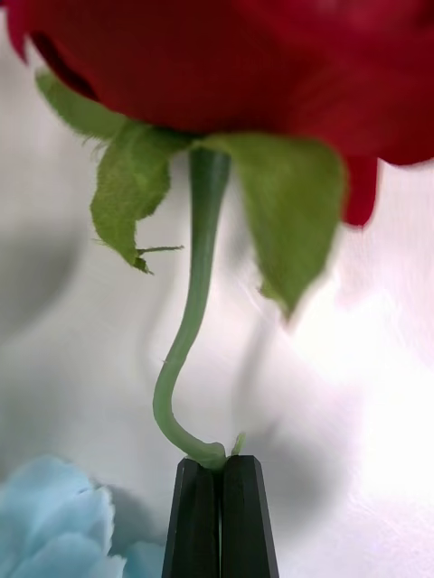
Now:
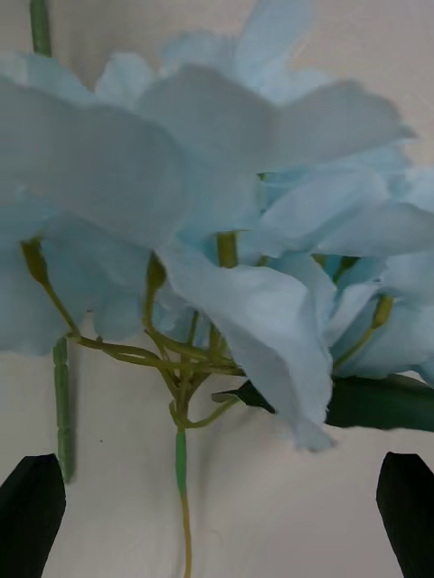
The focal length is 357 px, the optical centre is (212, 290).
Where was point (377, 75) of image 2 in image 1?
[258, 399]
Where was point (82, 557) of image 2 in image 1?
out of view
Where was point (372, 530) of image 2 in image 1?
out of view
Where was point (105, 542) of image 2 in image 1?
out of view
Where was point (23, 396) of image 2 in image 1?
out of view
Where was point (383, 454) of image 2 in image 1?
out of view
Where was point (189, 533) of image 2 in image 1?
out of view
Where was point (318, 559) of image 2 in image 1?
out of view
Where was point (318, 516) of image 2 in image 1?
out of view
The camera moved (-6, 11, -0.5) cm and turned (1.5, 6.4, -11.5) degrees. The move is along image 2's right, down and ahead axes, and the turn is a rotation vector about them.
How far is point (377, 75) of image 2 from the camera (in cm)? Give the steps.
Match in image 1: (258, 399)
Lens distortion: small
Corrected for the turn = (258, 399) rotated by (-1.5, -6.4, 11.5) degrees = (195, 412)
Parallax in y = 412 - 75 = 337 px
Pixels from centre = 412 - 290 = 122 px
Depth = (focal length * move down - pixels from centre * move ahead) / parallax = (357 * 11 - 122 * (-0.5)) / 337 = (3927 - (-61)) / 337 = 3988 / 337 = 11.8 cm
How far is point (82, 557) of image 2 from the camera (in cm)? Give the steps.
Match in image 1: out of view, so can't triangulate
Estimated depth: about 17.7 cm
